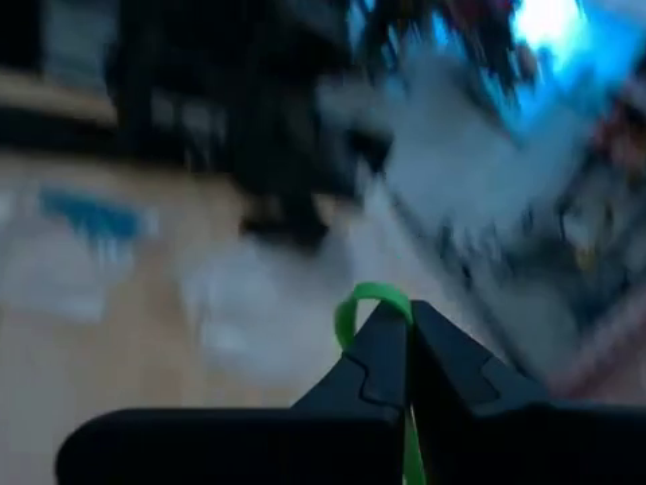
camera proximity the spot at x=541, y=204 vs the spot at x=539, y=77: The spot at x=541, y=204.
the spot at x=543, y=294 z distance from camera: 7.2 feet.
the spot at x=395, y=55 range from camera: 14.0 feet.
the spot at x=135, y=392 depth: 1.1 feet.
